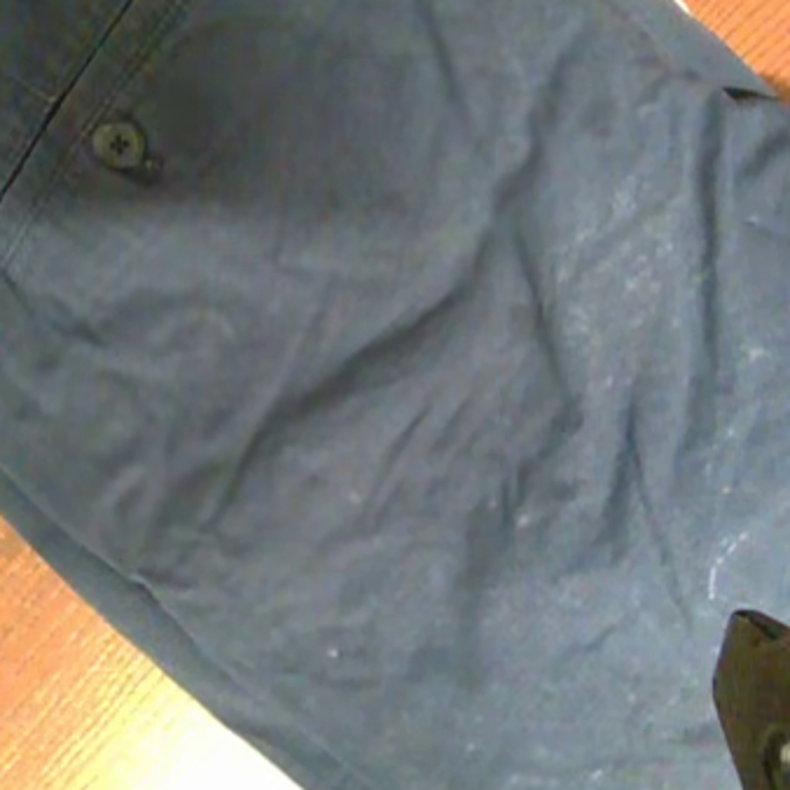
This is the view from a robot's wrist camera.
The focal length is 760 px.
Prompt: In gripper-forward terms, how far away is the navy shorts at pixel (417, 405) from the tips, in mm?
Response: approx. 154 mm

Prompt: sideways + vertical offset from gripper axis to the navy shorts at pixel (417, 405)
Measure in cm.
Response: right by 2.5 cm, then down by 3.4 cm

